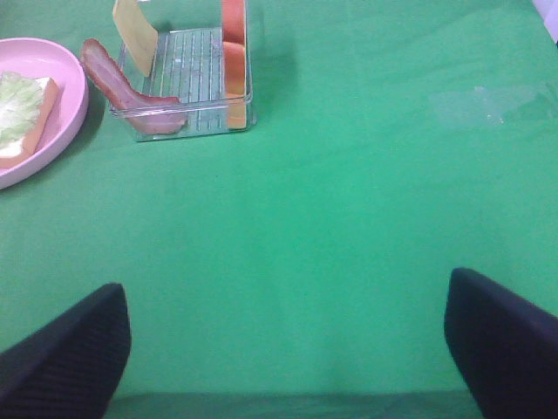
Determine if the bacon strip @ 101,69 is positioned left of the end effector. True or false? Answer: true
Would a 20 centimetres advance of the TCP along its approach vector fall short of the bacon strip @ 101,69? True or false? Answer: true
